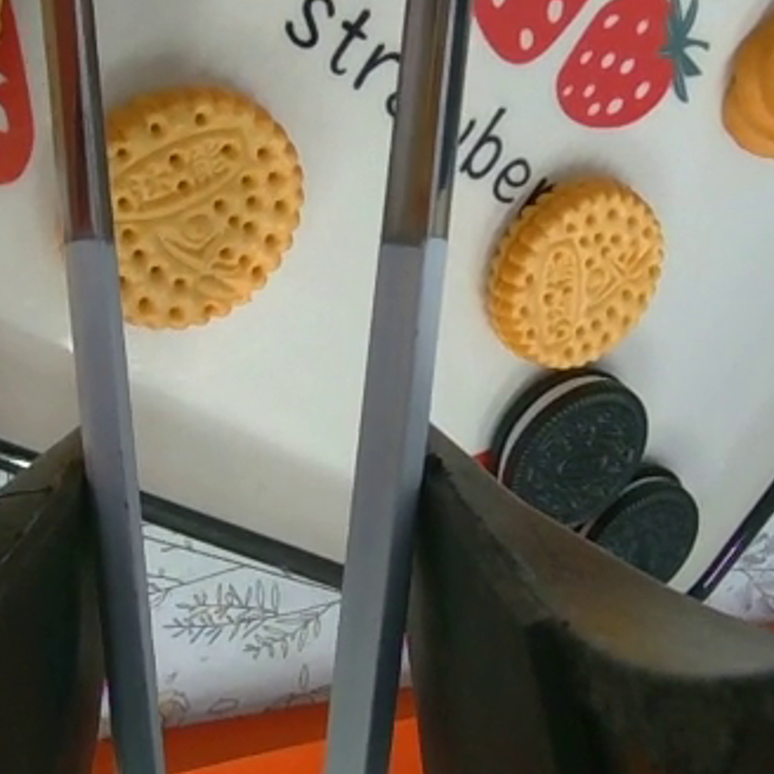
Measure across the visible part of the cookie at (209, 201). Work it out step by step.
Physical size ≈ 4.6 cm
Edge pixels: (197, 86), (221, 316)
Apparent size = sqrt((221 - 197)^2 + (316 - 86)^2) = 231 px
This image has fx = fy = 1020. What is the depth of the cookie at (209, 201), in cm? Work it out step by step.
Distance = focal length * physical size / apparent size = 1020 * 4.6 / 231 = 20.3 cm
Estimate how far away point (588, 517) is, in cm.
28.3
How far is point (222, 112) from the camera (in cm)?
18.7
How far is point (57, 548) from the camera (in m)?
0.103
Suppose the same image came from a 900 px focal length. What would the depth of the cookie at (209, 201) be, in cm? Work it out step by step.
Distance = focal length * physical size / apparent size = 900 * 4.6 / 231 = 17.9 cm
